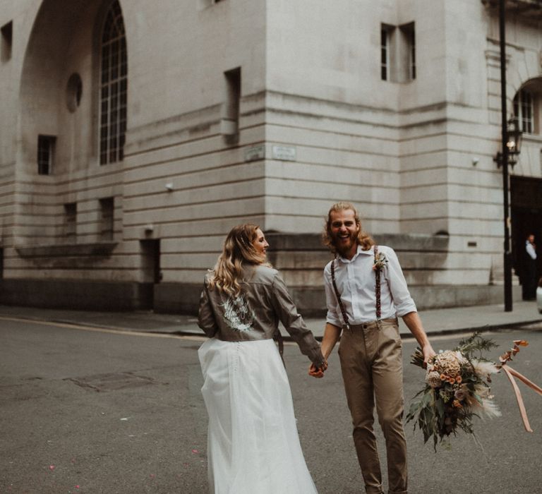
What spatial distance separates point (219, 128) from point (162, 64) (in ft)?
13.6

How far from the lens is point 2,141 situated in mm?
32062

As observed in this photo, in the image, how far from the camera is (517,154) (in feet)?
66.6

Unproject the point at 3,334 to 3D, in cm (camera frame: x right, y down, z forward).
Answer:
(-626, 206, 1576)

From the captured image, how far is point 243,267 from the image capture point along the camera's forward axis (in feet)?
14.0

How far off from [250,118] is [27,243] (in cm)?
1582

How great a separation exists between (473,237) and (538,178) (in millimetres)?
4392

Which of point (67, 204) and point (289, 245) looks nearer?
point (289, 245)

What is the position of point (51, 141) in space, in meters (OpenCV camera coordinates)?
(-10.48, -5.04, 32.12)

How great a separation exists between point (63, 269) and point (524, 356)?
20624 mm

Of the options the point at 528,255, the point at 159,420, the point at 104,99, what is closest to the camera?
the point at 159,420

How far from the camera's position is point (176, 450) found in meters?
5.84

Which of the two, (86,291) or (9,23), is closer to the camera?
(86,291)

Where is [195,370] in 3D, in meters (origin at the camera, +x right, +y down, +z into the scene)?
(-1.15, 1.87, 10.18)

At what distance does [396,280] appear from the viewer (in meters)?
4.38

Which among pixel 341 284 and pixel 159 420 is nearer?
pixel 341 284

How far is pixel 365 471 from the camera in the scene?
4.36m

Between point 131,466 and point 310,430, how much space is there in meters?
1.80

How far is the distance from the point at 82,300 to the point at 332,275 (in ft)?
73.0

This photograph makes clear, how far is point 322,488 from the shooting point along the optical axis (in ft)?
15.9

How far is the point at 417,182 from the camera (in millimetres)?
21469

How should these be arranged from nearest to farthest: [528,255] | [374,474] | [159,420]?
[374,474]
[159,420]
[528,255]

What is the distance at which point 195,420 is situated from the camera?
22.7 feet
